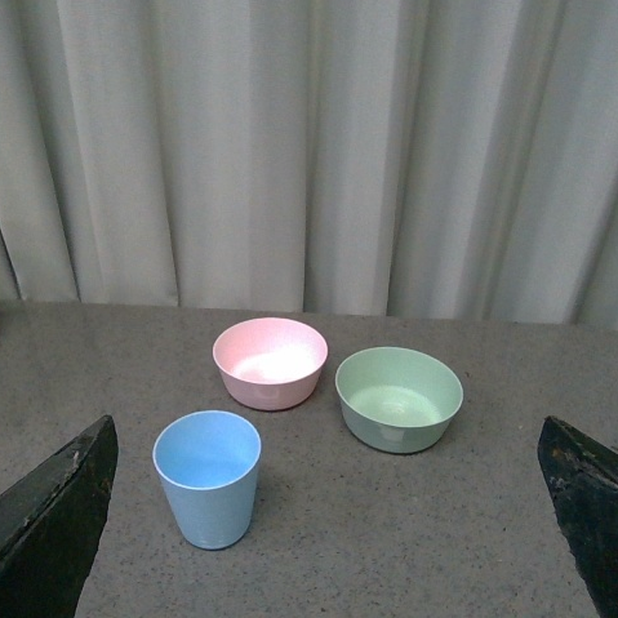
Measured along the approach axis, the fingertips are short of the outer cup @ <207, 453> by 0.224 m.
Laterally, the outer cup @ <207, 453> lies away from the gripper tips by 0.064 m to the left.
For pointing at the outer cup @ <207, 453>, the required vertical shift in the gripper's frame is down.
